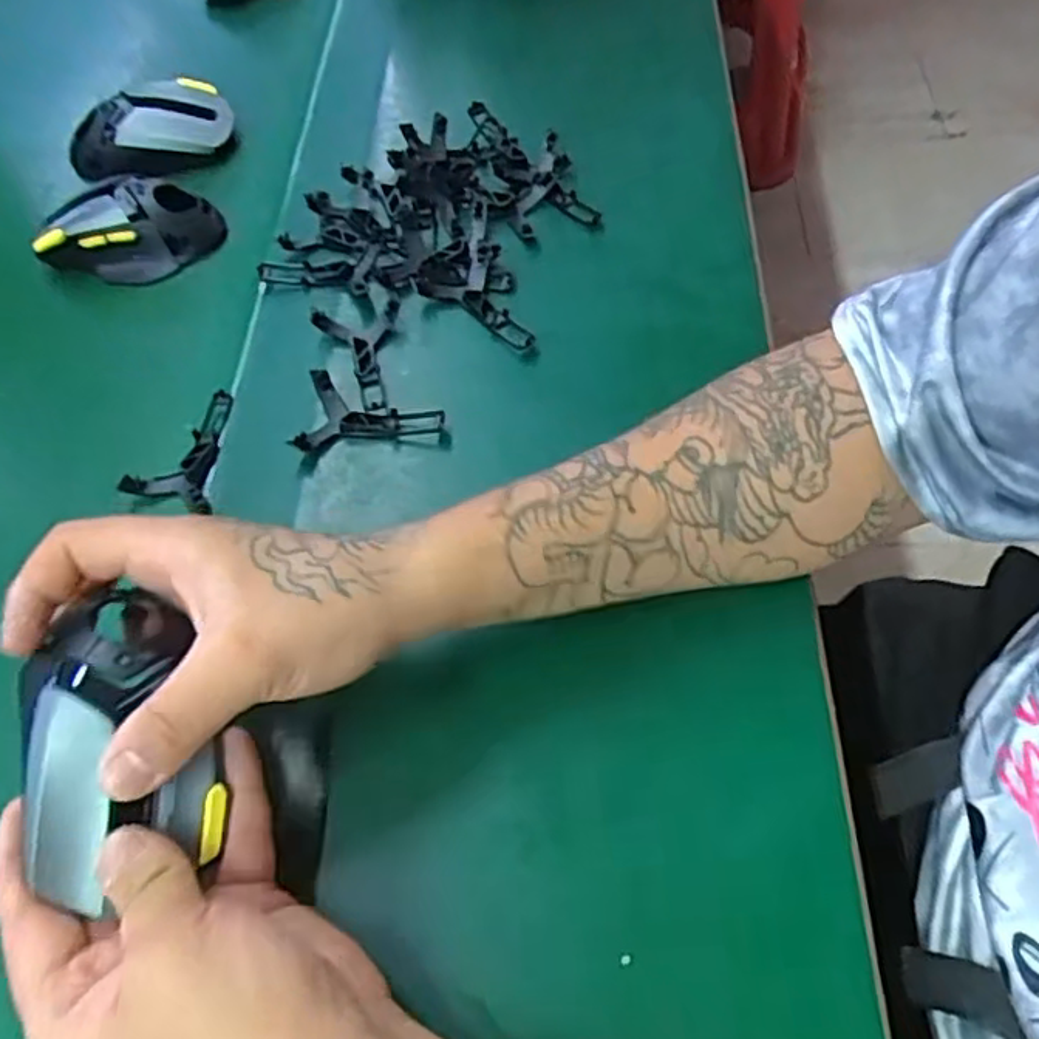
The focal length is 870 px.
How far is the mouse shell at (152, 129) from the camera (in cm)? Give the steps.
Endpoints: (69, 145), (235, 116)
Actual size: about 11.7 cm
Apparent size = sqrt((235 - 69)^2 + (145 - 116)^2) = 169 px
Depth = focal length * actual size / apparent size = 870 * 11.7 / 169 = 60.2 cm
